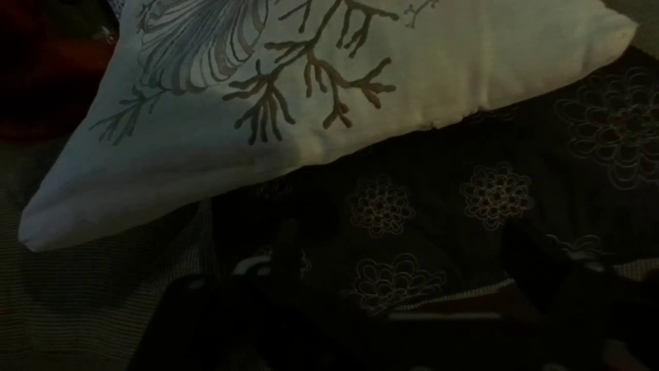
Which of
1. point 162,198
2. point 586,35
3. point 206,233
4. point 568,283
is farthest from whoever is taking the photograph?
point 206,233

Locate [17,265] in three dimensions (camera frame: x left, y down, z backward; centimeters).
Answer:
(45.0, 11.1, -54.2)

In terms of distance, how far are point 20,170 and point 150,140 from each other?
22.59 inches

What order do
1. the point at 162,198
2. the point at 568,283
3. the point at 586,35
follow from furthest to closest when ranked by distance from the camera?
the point at 162,198
the point at 586,35
the point at 568,283

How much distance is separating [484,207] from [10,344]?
0.627 m

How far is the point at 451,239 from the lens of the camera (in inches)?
11.91

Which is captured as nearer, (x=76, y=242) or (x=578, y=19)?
(x=578, y=19)

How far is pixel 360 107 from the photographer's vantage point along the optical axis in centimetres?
22.1

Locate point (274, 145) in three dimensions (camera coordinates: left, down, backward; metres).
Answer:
(0.035, -0.026, -0.235)

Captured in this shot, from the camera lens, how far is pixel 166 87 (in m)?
0.265

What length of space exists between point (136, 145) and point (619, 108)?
34.9cm

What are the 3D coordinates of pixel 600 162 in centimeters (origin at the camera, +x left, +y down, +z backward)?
(-19.8, -1.8, -27.8)

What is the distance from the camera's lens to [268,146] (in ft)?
0.773

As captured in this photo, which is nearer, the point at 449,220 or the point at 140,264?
the point at 449,220

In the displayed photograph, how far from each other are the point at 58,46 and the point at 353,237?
25.56 inches

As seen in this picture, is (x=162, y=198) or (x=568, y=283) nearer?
(x=568, y=283)

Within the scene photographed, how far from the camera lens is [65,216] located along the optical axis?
264mm

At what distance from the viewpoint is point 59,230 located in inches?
10.50

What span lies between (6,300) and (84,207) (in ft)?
1.358

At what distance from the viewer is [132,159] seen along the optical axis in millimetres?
252

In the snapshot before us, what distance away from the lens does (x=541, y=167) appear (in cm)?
28.5

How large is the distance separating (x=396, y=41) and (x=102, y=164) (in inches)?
8.22

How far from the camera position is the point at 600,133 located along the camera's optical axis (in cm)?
28.1
